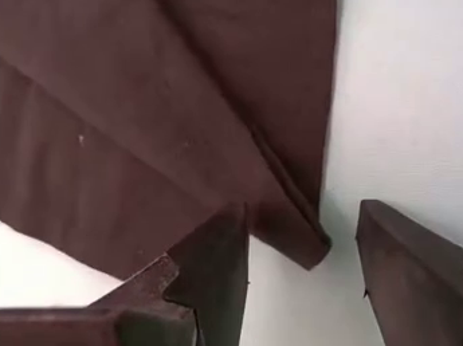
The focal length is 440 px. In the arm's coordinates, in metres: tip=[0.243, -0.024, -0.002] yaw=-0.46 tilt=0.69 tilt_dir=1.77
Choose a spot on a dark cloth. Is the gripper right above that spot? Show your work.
Dark cloth: pixel (117, 99)
Going straight down, the gripper lands at: (311, 222)
Error right in the picture ≈ -0.068 m
Error up in the picture ≈ 0.041 m
Picture right, in the arm's axes = (cos(yaw), sin(yaw)) = (cos(-0.46), sin(-0.46)) = (0.896, -0.444)
Picture up, in the arm's axes = (-sin(yaw), cos(yaw)) = (0.444, 0.896)
Move = error right × picture right + error up × picture up = -0.068 × (0.896, -0.444) + 0.041 × (0.444, 0.896) = (-0.043, 0.067) m
Goal = tip + move = (0.243, -0.024) + (-0.043, 0.067) = (0.200, 0.043) m
Length of the move = √((-0.043)² + 0.067²) = 0.080 m
Lined up (within 0.02 m)? 0.080 ≥ 0.02, so no
